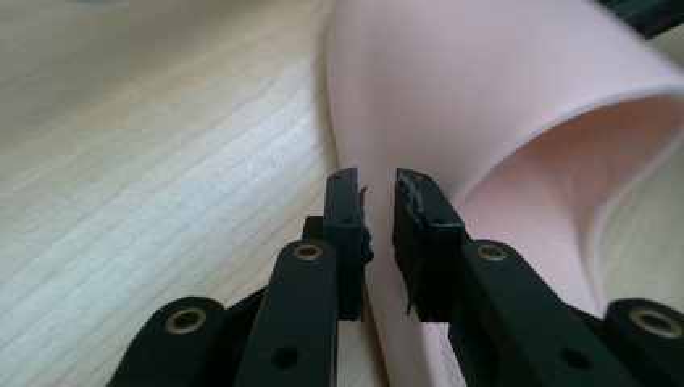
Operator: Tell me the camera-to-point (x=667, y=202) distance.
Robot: 201 mm
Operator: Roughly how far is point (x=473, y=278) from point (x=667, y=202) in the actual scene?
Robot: 212 mm
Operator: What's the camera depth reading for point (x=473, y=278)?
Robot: 67 mm
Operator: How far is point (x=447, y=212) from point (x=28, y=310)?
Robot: 126 mm
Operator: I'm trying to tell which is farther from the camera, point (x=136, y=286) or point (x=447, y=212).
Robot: point (x=136, y=286)
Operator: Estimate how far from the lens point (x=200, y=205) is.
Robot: 127 mm
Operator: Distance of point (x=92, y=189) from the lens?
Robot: 119 mm
